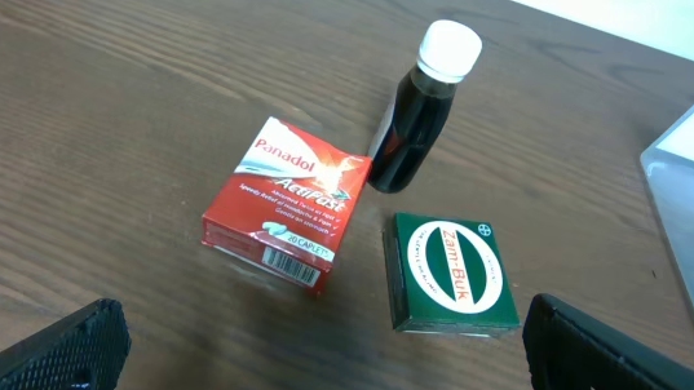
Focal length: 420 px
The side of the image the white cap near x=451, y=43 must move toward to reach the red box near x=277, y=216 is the left.
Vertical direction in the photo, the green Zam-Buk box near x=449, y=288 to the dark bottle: up.
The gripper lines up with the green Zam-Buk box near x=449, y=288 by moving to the right.
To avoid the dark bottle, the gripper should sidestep left.
